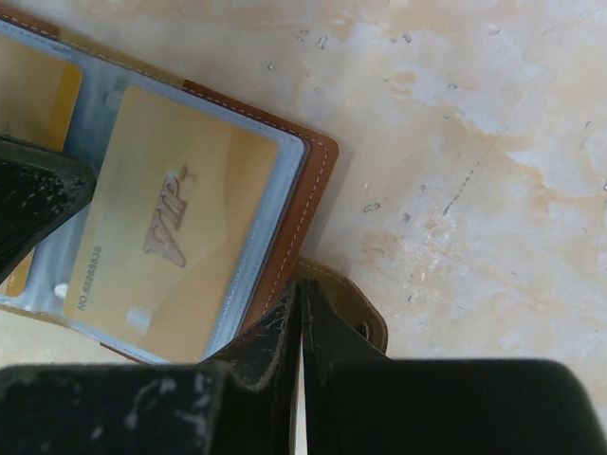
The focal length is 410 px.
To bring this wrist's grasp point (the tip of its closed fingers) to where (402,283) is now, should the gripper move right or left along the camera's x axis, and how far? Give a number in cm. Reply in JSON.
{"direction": "right", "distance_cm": 3.7}

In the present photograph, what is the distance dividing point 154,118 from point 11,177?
43 millimetres

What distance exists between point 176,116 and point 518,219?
12.3 cm

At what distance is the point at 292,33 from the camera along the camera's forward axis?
13.8cm

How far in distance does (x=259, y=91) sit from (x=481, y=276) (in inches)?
4.08

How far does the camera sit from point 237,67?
0.463ft

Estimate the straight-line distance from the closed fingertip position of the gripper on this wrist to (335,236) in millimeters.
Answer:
22

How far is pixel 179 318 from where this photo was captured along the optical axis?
145 mm

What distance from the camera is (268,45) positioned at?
0.139 m

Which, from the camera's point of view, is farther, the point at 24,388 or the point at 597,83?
the point at 597,83

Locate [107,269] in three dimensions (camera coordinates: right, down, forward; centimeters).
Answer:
(-6.8, 1.5, 14.5)

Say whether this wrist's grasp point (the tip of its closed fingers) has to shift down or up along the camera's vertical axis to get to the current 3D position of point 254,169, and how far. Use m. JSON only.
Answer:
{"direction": "up", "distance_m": 0.040}

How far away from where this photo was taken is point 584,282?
0.147 meters

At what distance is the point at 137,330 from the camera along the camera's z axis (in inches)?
5.79

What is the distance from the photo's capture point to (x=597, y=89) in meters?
0.135

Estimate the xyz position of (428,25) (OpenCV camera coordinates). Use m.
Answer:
(0.042, -0.067, 0.135)

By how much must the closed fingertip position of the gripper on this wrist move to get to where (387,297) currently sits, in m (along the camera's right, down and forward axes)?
(0.031, 0.005, 0.004)

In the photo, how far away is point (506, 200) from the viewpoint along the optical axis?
14.3 cm

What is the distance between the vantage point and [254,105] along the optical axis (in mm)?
143

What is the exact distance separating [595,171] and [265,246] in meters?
0.118

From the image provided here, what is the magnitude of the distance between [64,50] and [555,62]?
16.3cm

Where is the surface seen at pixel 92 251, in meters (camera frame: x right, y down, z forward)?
(-0.073, 0.008, 0.144)

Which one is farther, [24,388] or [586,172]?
[586,172]

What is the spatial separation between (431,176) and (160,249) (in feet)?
0.319
